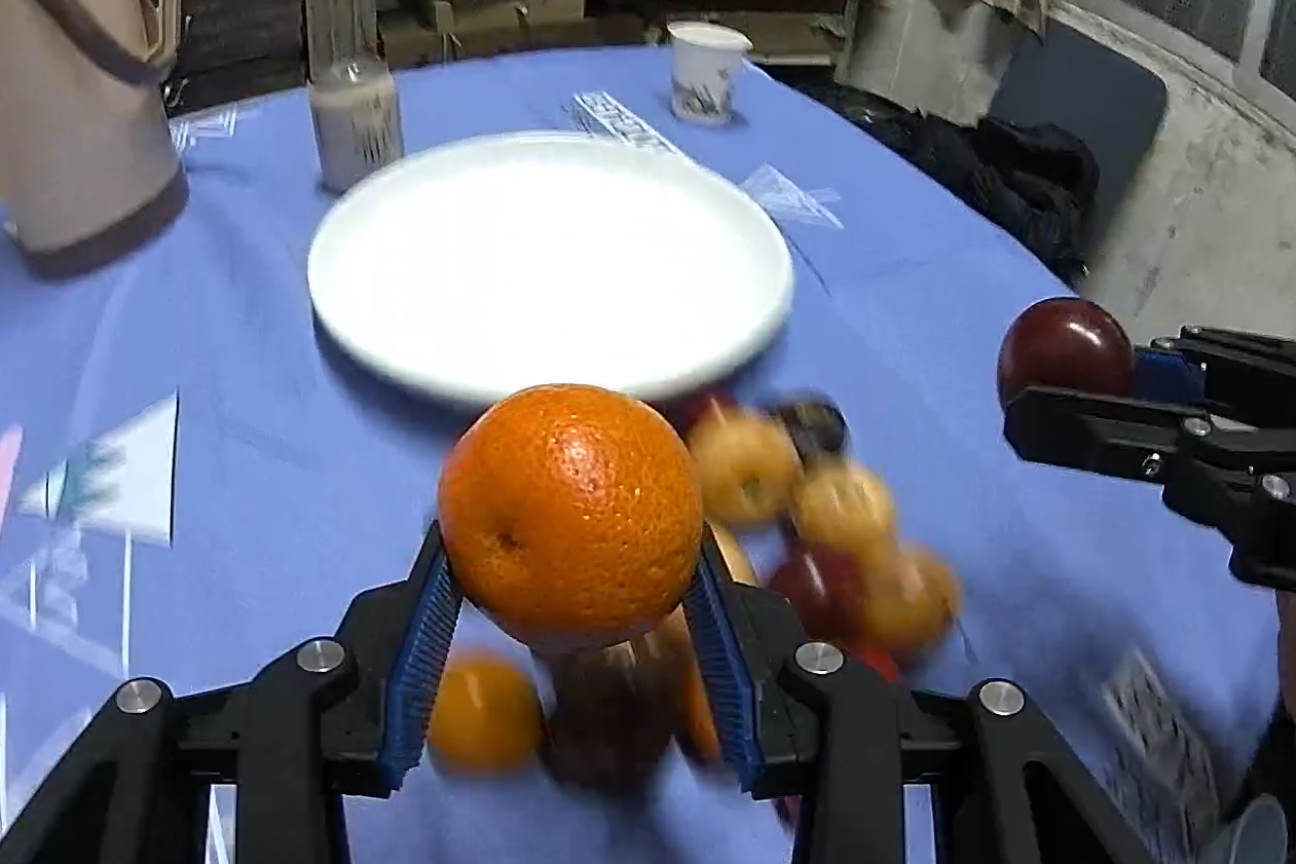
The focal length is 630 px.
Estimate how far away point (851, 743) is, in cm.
6.0
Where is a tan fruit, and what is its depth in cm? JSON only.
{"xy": [749, 467], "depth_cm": 22.4}
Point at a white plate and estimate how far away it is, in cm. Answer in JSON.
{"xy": [486, 268], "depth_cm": 35.4}
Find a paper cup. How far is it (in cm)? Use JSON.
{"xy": [709, 54], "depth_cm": 48.9}
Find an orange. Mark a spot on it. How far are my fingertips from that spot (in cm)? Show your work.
Where the fingertips would meet: at (571, 541), depth ≈ 13.1 cm
Orange: at (571, 495), depth ≈ 9.0 cm
Ahead = object depth − fingertip depth = 9.0 − 13.1 = -4.1 cm
Right of the fingertips ≈ 0.0 cm
Down from the fingertips ≈ -1.8 cm
Total distance = √(ahead² + right² + down²) = √((-4.1)² + 0.0² + (-1.8)²) = 4.5 cm
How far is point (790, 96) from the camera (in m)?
0.61
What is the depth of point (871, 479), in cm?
22.7
